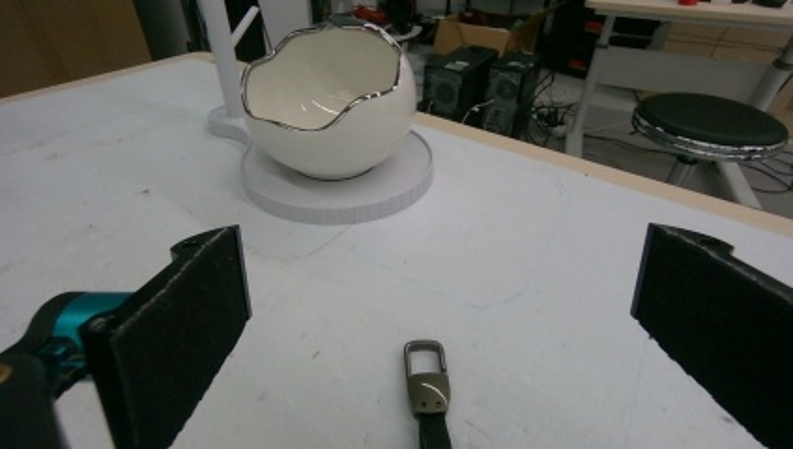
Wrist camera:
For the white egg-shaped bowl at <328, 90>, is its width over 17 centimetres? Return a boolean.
false

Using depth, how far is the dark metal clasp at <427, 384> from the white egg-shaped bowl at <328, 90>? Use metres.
0.268 metres

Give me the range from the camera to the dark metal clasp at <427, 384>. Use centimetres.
19.4 centimetres

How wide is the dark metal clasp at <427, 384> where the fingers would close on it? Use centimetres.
1.9 centimetres

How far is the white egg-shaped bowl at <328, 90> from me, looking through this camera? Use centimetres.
36.2 centimetres

